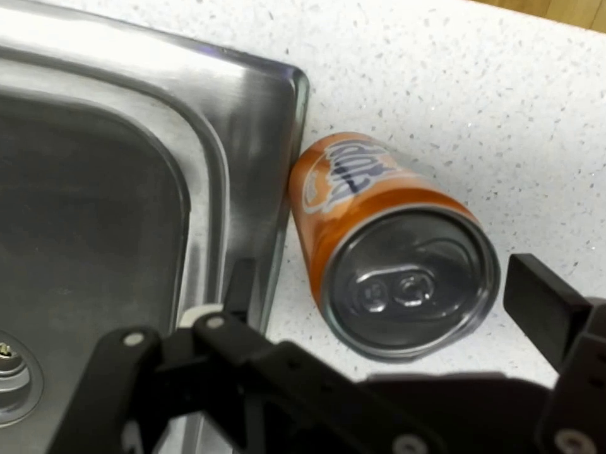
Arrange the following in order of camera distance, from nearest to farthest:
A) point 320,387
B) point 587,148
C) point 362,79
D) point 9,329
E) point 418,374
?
point 320,387 < point 362,79 < point 587,148 < point 418,374 < point 9,329

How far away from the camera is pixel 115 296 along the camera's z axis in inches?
15.35

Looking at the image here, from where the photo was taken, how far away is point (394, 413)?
77mm

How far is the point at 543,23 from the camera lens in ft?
0.701

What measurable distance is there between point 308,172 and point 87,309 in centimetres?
28.9

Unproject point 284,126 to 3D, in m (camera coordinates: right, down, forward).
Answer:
(-0.009, -0.047, 0.218)

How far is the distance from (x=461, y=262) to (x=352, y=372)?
0.170 m

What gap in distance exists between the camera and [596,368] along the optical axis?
9.2 centimetres

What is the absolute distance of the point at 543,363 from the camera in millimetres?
294

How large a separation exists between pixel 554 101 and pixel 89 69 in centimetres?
21.7

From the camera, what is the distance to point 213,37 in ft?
0.666

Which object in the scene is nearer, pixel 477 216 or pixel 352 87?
pixel 352 87

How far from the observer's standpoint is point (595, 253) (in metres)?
0.264

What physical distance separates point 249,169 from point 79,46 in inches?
3.52

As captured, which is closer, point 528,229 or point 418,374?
point 528,229

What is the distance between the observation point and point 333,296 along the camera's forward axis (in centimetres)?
13.8

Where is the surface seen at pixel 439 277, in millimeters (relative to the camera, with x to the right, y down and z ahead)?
(40, 15, 138)

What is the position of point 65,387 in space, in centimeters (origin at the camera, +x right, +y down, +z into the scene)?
(-22.1, 15.0, 42.7)

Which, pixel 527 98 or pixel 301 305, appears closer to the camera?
pixel 527 98

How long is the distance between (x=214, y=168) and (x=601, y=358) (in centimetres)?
17.6

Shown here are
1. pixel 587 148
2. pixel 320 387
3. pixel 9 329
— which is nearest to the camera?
pixel 320 387

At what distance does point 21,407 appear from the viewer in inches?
17.01

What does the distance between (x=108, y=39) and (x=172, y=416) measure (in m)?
0.158
